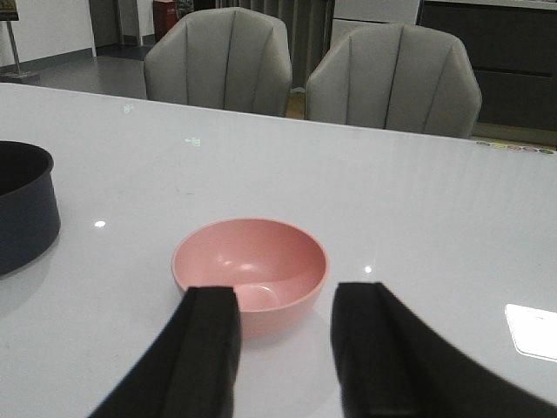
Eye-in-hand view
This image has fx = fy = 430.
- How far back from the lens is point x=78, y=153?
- ~0.699 m
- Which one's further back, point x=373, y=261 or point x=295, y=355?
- Point x=373, y=261
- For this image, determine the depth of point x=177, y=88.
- ~1.406 m
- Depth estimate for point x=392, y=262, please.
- ~0.478 m
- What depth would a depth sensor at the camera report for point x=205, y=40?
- ~1.398 m
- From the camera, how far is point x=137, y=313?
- ~0.388 m
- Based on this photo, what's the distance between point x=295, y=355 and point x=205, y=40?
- ~1.251 m
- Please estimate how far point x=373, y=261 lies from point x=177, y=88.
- ~1.110 m
